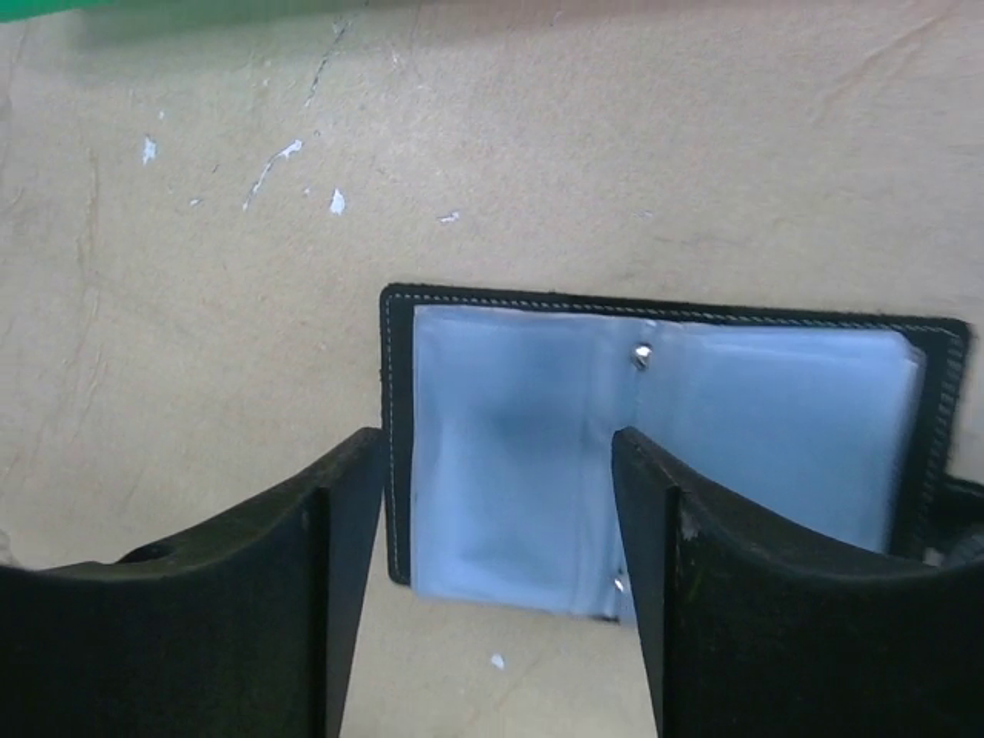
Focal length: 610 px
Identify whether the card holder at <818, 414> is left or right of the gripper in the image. Right.
